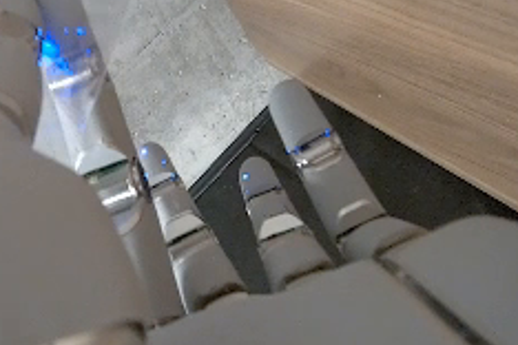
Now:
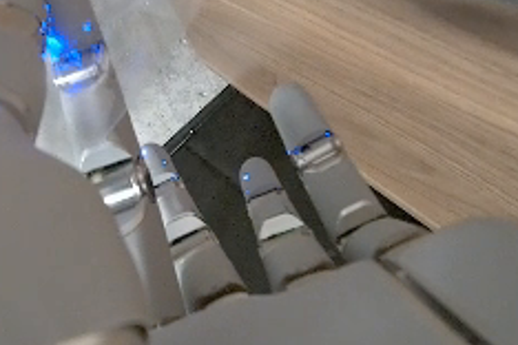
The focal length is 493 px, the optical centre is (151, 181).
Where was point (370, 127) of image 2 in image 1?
[451, 114]
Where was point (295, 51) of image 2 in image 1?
[363, 43]
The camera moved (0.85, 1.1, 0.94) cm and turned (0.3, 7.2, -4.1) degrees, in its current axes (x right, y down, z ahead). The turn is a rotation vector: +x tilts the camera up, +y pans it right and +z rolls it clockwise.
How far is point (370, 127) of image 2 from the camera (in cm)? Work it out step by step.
Same point in image 1: (451, 114)
Lens distortion: small, but non-square pixels can throw off triangulation
Depth: about 43.8 cm
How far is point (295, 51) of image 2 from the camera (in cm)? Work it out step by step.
Same point in image 1: (363, 43)
Lens distortion: small, but non-square pixels can throw off triangulation
Depth: about 48.6 cm
